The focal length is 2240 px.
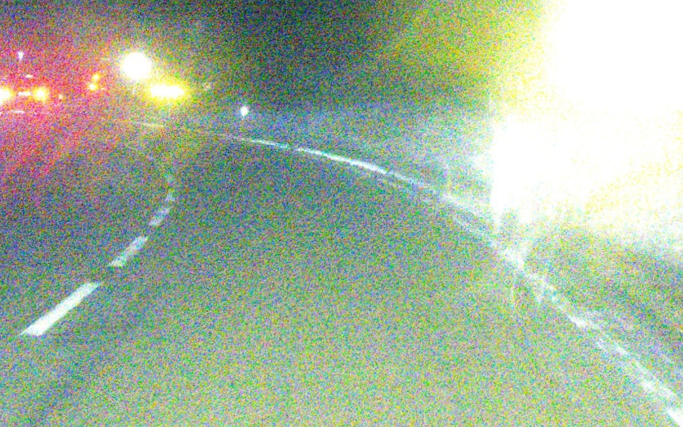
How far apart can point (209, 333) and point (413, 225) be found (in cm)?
1262

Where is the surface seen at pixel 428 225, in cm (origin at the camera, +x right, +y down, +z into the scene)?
(105, 15, 2706)

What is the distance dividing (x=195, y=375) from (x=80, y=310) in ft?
13.5

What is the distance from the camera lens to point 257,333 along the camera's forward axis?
1446cm

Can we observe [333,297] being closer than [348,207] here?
Yes

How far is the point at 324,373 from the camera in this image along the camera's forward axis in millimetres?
12387

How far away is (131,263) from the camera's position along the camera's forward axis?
808 inches

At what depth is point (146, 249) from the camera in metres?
22.4

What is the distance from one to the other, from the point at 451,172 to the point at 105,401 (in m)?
16.1

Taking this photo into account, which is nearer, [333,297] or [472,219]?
[333,297]

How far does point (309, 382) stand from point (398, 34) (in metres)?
15.2

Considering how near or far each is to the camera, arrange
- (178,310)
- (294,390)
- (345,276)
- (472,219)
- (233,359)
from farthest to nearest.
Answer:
(472,219) > (345,276) > (178,310) > (233,359) > (294,390)

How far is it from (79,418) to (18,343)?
3.31 metres

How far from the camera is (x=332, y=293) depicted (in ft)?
58.0

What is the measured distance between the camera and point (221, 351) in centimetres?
1375

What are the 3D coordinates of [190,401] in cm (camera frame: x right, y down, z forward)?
(-79, 97, 1171)

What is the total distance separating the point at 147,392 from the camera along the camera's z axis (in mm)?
11793

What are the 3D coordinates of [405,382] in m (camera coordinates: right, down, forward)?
(0.35, 0.91, 12.14)

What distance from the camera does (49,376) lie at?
40.7 feet

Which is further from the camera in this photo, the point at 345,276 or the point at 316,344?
the point at 345,276

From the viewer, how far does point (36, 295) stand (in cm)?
1699

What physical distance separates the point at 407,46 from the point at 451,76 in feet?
2.12

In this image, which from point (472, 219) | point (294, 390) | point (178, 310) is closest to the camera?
point (294, 390)
